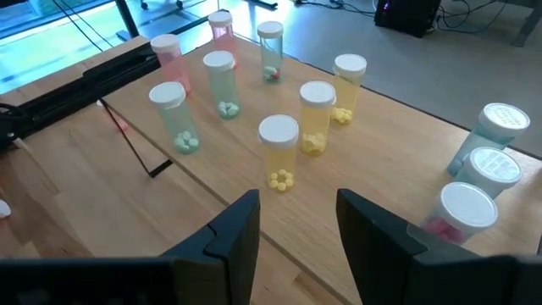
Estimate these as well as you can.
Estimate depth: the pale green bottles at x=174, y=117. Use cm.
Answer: 21.9 cm
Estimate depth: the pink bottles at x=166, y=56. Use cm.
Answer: 26.9 cm
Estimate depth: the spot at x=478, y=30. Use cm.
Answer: 244.5 cm
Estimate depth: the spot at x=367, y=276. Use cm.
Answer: 7.9 cm
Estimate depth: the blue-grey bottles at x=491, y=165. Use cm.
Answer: 15.2 cm
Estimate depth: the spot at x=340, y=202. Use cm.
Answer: 9.8 cm
